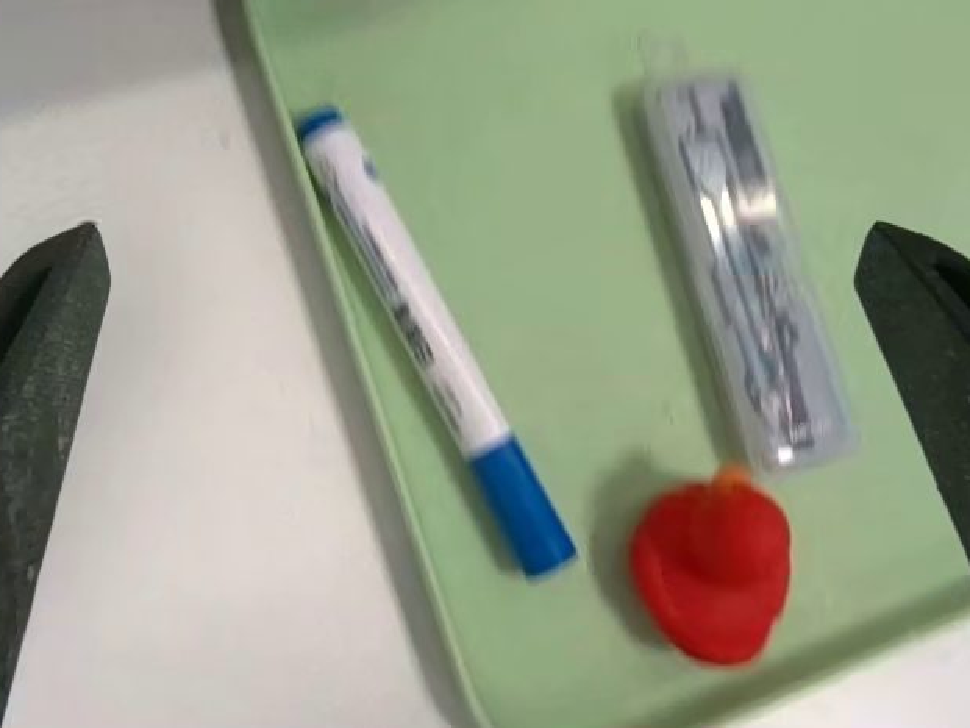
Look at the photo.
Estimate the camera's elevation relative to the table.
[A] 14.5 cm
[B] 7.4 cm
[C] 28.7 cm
C
